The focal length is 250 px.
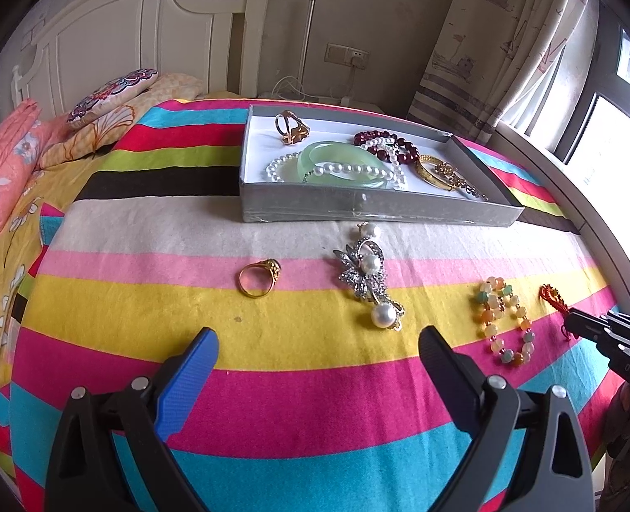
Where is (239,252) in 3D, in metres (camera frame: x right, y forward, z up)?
(-0.047, 0.154, 0.002)

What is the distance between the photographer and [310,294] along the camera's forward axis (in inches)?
5.63

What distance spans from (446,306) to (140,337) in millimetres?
185

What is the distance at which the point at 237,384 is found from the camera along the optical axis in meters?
0.104

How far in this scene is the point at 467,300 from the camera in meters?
0.156

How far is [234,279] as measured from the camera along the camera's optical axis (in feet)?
0.462

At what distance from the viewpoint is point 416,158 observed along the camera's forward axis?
26.7 centimetres

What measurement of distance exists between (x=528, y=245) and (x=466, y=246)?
122mm

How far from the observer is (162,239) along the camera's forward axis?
0.493 feet

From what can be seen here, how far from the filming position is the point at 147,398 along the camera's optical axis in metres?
0.060

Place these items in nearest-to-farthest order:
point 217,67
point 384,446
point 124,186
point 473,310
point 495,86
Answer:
1. point 384,446
2. point 473,310
3. point 124,186
4. point 495,86
5. point 217,67

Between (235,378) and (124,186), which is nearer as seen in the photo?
(235,378)

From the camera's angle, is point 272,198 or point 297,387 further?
point 272,198

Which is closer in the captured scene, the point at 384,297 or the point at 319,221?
the point at 384,297

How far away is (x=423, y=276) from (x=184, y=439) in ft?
0.562

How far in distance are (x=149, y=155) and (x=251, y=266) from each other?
7.73 inches

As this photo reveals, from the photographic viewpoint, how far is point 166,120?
0.908 ft

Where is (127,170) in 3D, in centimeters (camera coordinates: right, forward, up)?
(-19.0, 19.6, 8.7)

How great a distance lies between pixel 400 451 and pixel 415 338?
0.065 meters

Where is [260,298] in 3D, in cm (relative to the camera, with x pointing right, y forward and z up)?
(-3.0, 13.6, -2.3)

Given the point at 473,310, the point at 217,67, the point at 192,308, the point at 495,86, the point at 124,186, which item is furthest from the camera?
the point at 217,67

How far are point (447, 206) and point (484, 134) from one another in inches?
23.58

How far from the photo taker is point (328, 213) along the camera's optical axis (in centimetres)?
17.5
